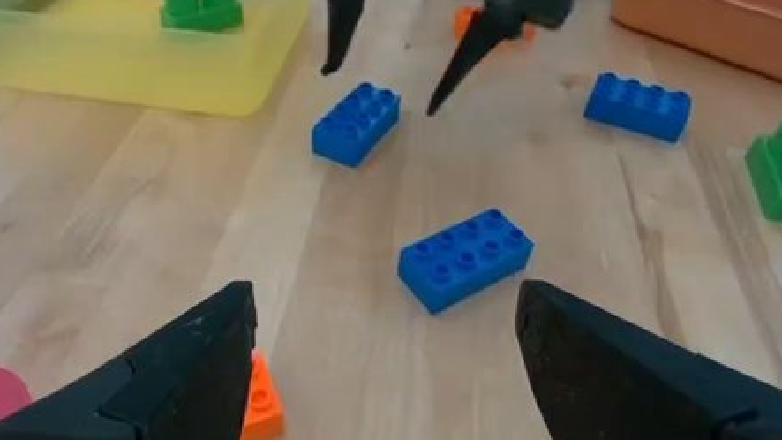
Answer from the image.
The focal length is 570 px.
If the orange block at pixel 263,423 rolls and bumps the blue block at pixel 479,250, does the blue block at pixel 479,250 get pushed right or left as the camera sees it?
right
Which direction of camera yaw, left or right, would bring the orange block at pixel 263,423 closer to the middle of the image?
left
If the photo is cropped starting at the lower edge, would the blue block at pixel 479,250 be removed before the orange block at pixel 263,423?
no
